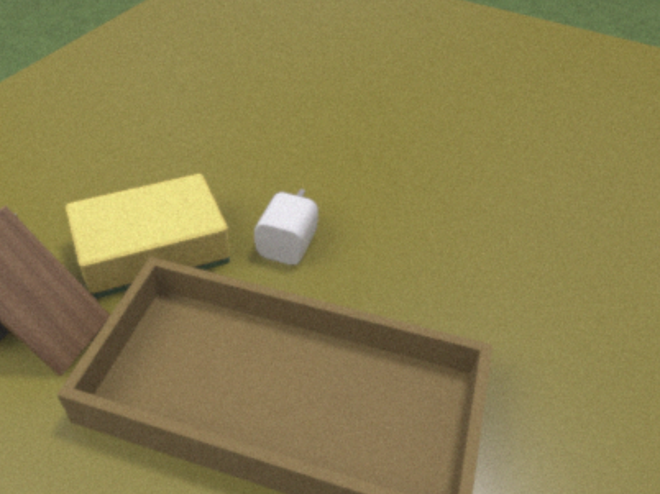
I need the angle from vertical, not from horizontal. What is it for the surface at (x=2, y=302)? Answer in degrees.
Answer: 36°
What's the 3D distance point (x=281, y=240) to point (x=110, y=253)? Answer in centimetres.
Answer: 12.8 cm
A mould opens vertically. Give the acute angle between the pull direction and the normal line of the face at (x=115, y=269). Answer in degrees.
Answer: 90°
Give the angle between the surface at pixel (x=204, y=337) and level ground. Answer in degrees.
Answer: 0°
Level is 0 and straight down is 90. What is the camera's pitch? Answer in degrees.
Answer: 44°
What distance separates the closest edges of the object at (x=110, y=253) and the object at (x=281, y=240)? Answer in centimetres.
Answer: 2.2 cm
